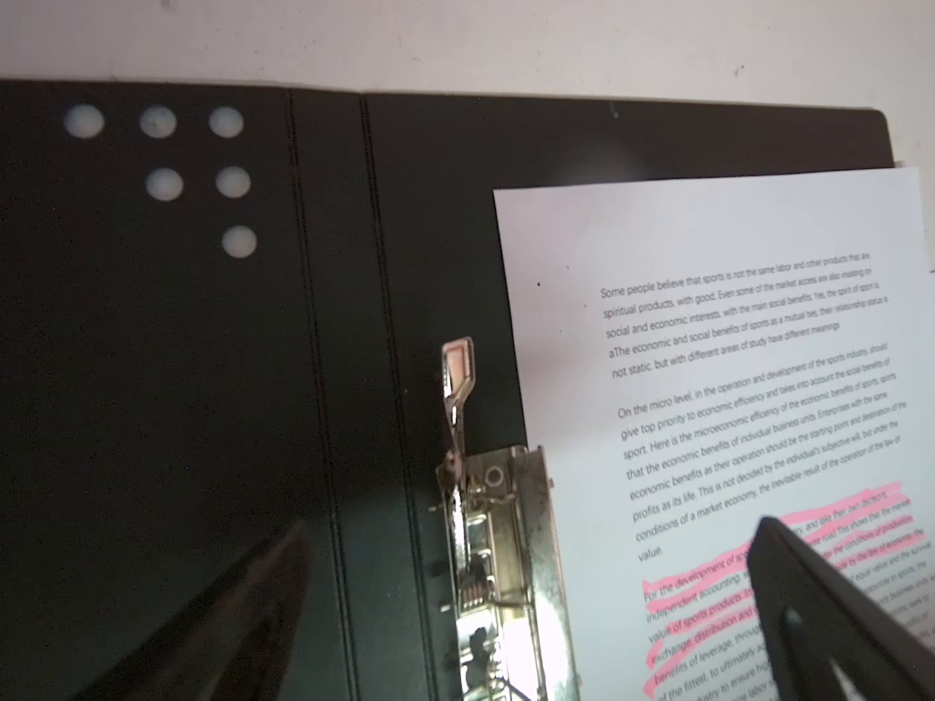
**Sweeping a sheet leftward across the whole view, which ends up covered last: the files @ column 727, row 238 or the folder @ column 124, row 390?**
the folder

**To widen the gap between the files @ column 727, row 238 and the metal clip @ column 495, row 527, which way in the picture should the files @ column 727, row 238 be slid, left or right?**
right

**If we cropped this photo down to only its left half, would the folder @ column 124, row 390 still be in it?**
yes

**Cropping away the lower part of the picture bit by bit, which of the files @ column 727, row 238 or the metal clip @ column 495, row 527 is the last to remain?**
the files

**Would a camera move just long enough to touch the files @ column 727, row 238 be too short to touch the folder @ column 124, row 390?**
no

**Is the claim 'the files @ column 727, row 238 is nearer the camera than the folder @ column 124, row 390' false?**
yes

